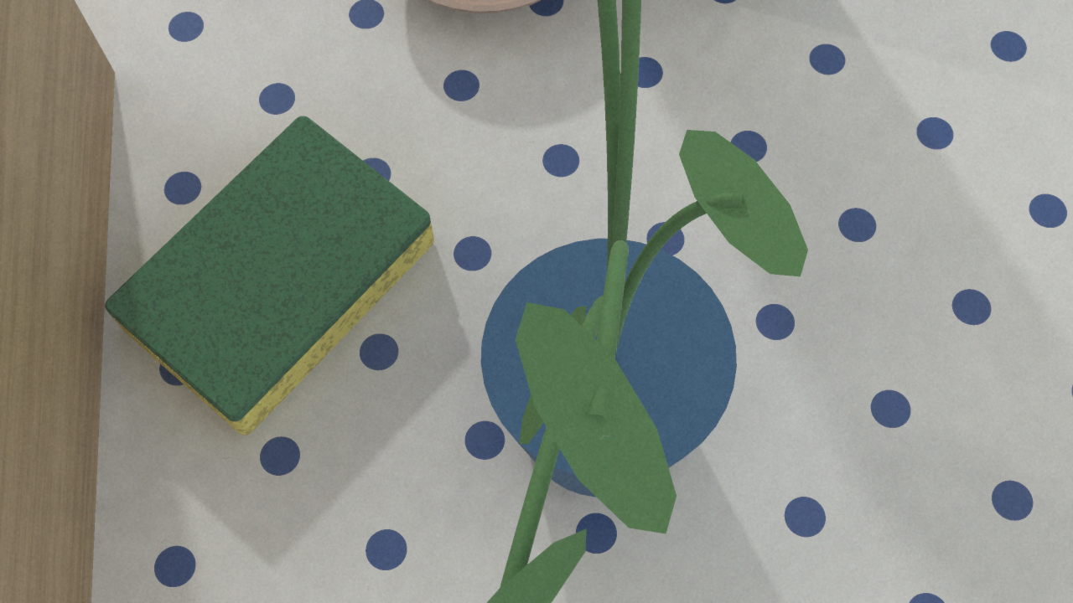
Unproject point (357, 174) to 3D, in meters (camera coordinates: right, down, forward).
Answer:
(-0.070, -0.050, 0.537)

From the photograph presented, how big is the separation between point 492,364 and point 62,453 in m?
0.16

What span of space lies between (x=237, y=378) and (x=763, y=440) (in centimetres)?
19.9

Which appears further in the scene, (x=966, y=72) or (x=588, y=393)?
(x=966, y=72)

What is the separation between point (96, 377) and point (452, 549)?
15.3cm

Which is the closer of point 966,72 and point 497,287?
point 497,287

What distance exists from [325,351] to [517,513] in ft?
0.32

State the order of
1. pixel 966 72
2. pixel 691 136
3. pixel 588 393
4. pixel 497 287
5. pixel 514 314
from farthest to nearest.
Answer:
pixel 966 72
pixel 497 287
pixel 514 314
pixel 691 136
pixel 588 393

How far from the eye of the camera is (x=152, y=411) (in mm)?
528

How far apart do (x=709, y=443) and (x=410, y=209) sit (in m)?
0.15

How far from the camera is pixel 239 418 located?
0.50 m

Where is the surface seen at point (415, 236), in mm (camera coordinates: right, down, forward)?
(-47, -25, 529)

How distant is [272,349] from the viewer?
0.51 metres

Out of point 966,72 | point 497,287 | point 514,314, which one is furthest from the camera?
point 966,72

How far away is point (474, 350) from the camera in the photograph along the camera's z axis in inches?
21.11

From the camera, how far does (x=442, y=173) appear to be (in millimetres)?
565

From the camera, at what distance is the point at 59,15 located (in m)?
0.52

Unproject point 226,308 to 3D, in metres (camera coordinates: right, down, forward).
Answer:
(-0.117, 0.003, 0.517)

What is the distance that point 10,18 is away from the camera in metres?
0.46

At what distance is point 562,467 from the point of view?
440mm

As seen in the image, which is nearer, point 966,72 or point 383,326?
point 383,326

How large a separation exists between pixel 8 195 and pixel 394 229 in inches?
5.63

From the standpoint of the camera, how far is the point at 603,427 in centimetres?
25.5
